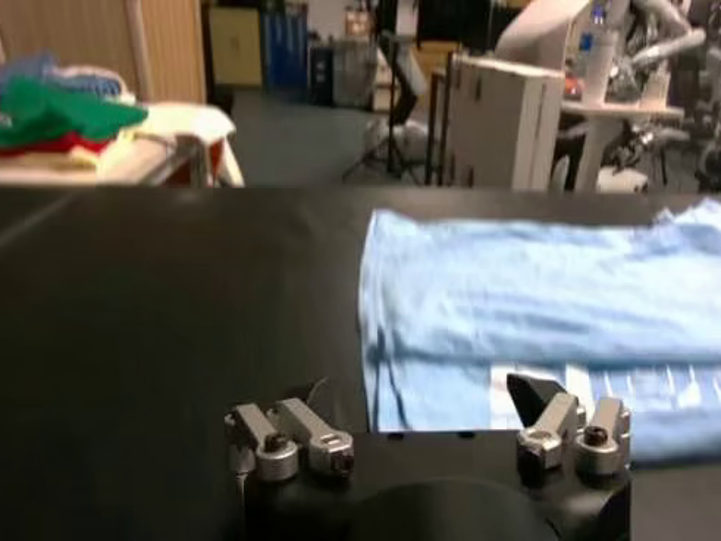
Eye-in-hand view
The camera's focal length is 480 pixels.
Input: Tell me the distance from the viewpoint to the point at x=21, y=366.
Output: 0.298 m.
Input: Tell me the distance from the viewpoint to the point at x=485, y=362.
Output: 0.297 m.
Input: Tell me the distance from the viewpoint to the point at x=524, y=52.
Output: 2.457 m.
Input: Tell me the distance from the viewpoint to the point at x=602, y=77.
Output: 1.331 m.
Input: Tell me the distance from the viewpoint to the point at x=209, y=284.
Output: 0.385 m.
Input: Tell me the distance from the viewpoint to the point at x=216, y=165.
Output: 1.158 m.
